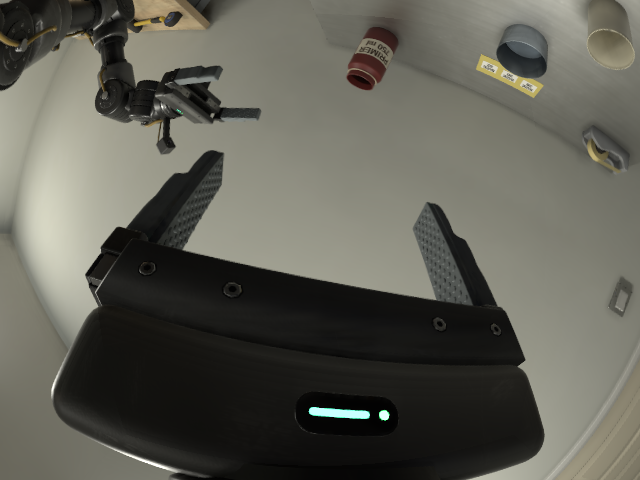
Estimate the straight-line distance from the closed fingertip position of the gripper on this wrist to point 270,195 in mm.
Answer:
709

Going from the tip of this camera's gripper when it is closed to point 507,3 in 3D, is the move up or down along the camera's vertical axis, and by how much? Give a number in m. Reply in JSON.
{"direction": "up", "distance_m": 0.409}

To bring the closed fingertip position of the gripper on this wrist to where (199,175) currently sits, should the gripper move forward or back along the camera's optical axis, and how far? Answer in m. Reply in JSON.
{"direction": "back", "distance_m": 0.036}

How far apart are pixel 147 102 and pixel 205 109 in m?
0.113

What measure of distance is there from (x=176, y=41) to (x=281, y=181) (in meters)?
0.945

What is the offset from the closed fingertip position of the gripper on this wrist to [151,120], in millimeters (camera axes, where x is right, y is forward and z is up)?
(-310, 280, 192)

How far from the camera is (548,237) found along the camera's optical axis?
2.015 ft

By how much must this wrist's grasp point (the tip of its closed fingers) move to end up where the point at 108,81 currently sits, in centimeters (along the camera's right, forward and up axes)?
(-40.0, 22.8, 27.2)

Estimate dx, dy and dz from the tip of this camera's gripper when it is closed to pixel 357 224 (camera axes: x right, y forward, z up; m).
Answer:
(0.097, 0.613, 0.016)

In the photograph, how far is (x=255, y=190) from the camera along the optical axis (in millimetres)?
849

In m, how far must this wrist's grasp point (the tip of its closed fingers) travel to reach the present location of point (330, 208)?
0.638

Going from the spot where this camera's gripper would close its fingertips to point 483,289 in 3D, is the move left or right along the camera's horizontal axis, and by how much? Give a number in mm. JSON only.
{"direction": "right", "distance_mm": 63}

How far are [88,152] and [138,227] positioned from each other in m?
1.676

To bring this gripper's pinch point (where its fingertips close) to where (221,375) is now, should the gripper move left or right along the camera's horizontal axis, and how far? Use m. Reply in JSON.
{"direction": "left", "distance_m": 0.020}

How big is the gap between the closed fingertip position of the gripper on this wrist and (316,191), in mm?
655

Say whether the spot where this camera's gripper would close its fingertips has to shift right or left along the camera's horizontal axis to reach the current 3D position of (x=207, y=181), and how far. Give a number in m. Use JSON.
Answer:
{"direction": "left", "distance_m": 0.053}

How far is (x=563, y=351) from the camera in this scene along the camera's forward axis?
584 mm

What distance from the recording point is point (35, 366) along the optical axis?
94.1 cm

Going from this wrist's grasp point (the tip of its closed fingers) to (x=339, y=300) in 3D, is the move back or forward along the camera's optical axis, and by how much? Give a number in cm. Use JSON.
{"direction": "back", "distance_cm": 8.6}

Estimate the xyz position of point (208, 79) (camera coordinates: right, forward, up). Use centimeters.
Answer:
(-14.5, 31.4, 20.8)
